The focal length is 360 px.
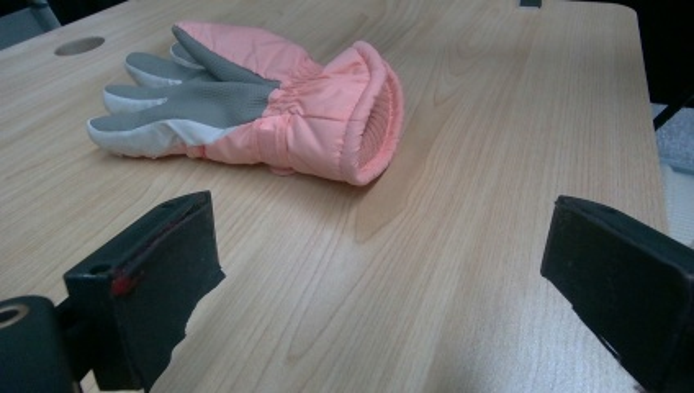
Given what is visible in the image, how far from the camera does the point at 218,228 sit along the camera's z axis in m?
0.18

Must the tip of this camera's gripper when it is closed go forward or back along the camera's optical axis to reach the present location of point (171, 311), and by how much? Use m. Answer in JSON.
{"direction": "back", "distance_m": 0.041}

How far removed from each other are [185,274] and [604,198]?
193mm

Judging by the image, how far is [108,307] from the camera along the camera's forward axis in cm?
5.8

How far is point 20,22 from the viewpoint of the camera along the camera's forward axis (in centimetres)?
123.8

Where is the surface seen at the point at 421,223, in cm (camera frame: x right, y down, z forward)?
(3.6, 1.3, 17.3)

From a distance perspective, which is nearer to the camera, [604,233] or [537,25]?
[604,233]

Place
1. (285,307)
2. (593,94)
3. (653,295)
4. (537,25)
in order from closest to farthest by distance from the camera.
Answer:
(653,295)
(285,307)
(593,94)
(537,25)

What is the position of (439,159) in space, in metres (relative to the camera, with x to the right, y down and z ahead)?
(0.054, -0.022, 0.206)

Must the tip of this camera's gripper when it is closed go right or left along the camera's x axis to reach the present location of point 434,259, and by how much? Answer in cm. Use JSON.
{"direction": "right", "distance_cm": 2.9}

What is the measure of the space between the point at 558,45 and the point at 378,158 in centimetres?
22.8

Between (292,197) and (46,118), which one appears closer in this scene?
(292,197)

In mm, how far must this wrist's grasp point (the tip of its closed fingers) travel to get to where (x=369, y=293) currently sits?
48

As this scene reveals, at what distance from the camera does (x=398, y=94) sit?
20.7 centimetres

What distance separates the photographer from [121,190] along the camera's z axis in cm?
20.7

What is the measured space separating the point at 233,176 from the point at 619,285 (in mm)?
187

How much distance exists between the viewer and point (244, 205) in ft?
0.63

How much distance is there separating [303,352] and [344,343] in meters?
0.02

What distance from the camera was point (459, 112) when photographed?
0.24 meters

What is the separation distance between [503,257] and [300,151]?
10.9 centimetres

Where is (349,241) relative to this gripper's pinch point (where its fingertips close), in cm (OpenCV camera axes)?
(-0.8, 1.4, 5.5)

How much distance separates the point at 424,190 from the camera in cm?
18.9

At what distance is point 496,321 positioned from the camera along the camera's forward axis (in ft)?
0.45

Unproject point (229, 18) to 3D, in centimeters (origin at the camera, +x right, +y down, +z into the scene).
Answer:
(-13.5, -20.5, 40.6)

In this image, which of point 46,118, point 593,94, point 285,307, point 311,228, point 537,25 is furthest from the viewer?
point 537,25

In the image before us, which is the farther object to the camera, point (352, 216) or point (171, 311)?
point (352, 216)

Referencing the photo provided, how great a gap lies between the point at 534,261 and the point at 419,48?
0.23 meters
